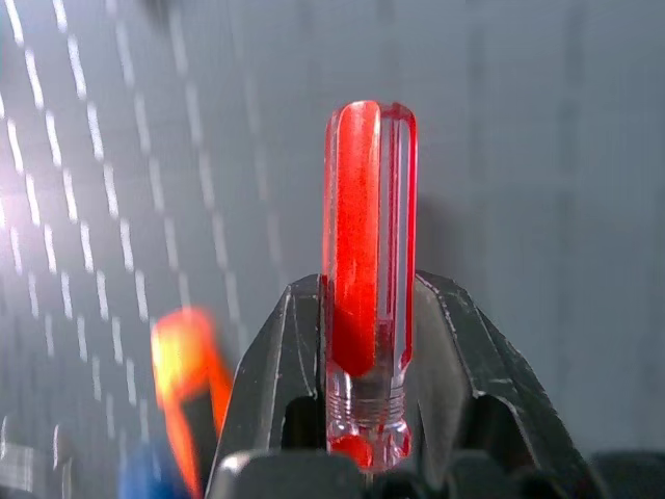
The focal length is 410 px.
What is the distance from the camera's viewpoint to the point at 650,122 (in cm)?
11.5

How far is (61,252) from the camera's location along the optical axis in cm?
20.1

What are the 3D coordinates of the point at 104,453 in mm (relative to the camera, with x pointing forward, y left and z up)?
(215, 121, -108)

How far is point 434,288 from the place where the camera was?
0.290ft

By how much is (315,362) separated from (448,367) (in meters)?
0.023

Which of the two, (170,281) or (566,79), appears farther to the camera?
(170,281)

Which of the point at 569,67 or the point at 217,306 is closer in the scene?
the point at 569,67

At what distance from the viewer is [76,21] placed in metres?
0.169

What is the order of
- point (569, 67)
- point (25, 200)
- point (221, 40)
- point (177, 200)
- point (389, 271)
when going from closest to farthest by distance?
point (389, 271) → point (569, 67) → point (221, 40) → point (177, 200) → point (25, 200)

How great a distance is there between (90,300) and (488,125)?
0.195 m

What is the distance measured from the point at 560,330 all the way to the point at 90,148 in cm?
20.9

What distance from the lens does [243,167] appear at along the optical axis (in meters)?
0.163

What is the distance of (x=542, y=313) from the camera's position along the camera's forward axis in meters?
0.140

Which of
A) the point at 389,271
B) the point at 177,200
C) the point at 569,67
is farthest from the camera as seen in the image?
the point at 177,200

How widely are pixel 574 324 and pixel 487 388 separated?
0.311 ft

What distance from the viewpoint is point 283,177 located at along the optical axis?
6.22 inches

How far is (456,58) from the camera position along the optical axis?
127 mm

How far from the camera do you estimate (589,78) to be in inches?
4.62

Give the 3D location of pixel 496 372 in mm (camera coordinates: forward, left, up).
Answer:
(67, -27, -20)

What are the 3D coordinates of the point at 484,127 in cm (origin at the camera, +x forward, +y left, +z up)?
(13.0, -4.9, 4.0)

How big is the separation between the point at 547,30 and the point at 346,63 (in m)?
0.062

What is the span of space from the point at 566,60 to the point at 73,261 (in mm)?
222

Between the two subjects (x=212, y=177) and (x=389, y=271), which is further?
(x=212, y=177)
